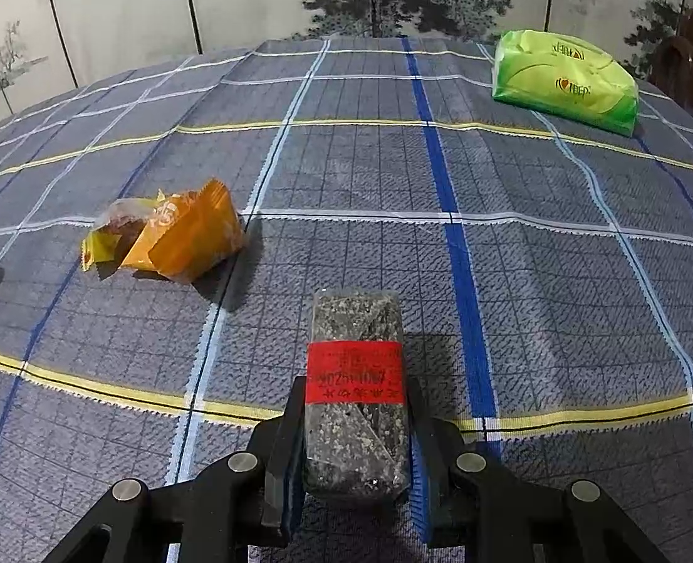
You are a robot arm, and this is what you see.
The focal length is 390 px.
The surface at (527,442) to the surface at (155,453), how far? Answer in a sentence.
The real-world distance between the surface at (527,442) and the surface at (155,453) is approximately 13.2 centimeters.

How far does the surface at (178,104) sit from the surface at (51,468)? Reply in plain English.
Straight-line distance, the surface at (51,468) to the surface at (178,104): 34.5 centimeters.

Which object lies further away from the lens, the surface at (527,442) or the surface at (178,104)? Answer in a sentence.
Checking the surface at (527,442) against the surface at (178,104), the farther from the camera turns out to be the surface at (178,104).

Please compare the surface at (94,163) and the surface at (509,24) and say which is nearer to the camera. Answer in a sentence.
Checking the surface at (94,163) against the surface at (509,24), the one with less depth is the surface at (94,163).

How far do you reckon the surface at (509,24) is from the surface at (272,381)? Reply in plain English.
Straight-line distance, the surface at (509,24) to the surface at (272,381): 111.7 centimeters.

